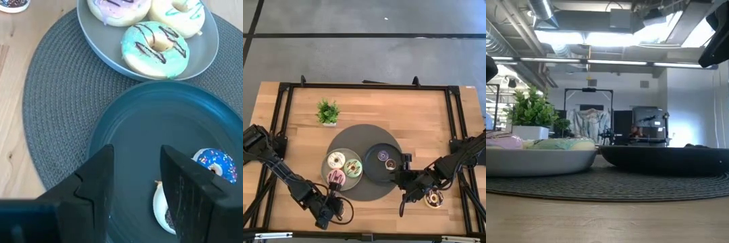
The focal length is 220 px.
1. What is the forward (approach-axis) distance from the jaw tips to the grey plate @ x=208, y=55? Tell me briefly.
21.6 cm from the fingertips.
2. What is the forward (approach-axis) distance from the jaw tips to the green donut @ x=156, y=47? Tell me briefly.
18.2 cm from the fingertips.
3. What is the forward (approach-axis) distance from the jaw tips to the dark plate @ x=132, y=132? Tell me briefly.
12.5 cm from the fingertips.
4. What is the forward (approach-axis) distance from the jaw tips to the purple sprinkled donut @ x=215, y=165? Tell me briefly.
10.1 cm from the fingertips.
